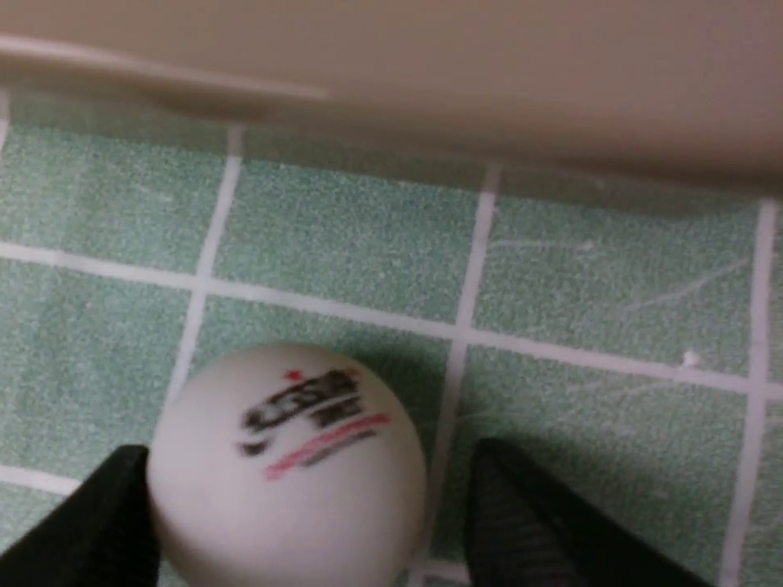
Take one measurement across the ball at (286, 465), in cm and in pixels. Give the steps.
Actual size ≈ 3.9 cm
Edge pixels: (148, 465), (424, 465)
Size in the image = 424 − 148 = 276 px
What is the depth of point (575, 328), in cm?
13.4
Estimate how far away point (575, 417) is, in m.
0.131
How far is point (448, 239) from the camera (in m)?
0.140
